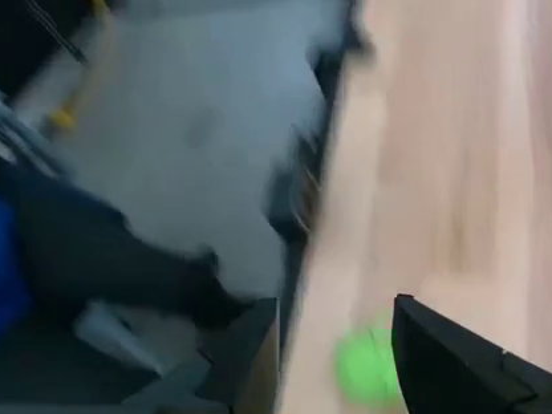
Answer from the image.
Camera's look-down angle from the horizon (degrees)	54
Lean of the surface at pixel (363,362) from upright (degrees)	86
